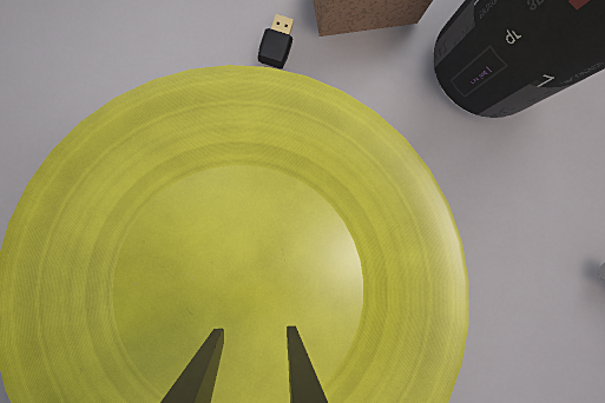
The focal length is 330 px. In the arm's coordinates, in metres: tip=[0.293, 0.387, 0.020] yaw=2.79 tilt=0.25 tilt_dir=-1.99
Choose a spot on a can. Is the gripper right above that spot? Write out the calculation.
Can: pixel (537, 10)
Spot straight below the gripper: (261, 300)
Offset right in the picture ~ 0.118 m
Offset up in the picture ~ 0.126 m
Picture right, in the arm's axes = (cos(yaw), sin(yaw)) = (cos(2.79), sin(2.79)) = (-0.939, 0.344)
Picture up, in the arm's axes = (-sin(yaw), cos(yaw)) = (-0.344, -0.939)
Move = offset right * picture right + offset up * picture up = 0.118 * (-0.939, 0.344) + 0.126 * (-0.344, -0.939) = (-0.154, -0.078) m
Goal = tip + move = (0.293, 0.387) + (-0.154, -0.078) = (0.139, 0.309) m
Length of the move = sqrt((-0.154)**2 + (-0.078)**2) = 0.173 m
Lined up (within 0.02 m)? 0.173 >= 0.02, so no
